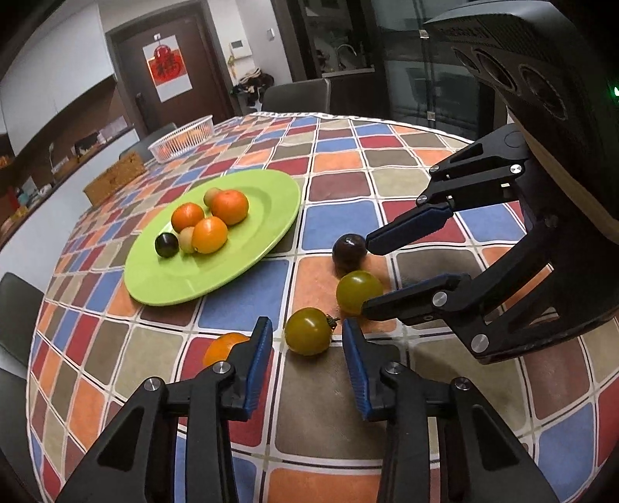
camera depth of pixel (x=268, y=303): 7 inches
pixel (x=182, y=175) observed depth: 18 inches
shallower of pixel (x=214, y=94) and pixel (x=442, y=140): pixel (x=442, y=140)
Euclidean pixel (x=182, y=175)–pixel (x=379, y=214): 18 inches
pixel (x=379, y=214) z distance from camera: 8 inches
